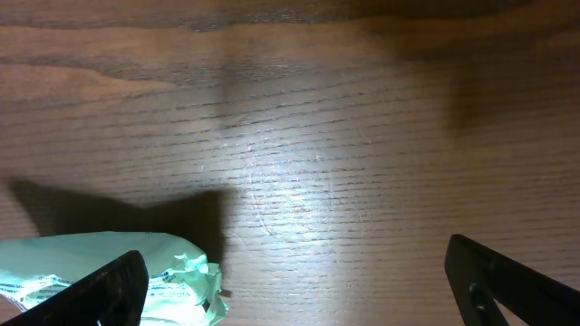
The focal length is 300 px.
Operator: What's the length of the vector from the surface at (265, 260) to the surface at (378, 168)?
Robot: About 3.2 in.
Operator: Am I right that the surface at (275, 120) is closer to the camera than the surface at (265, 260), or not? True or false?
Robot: True
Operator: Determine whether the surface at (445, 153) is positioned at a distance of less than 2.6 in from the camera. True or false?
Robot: False
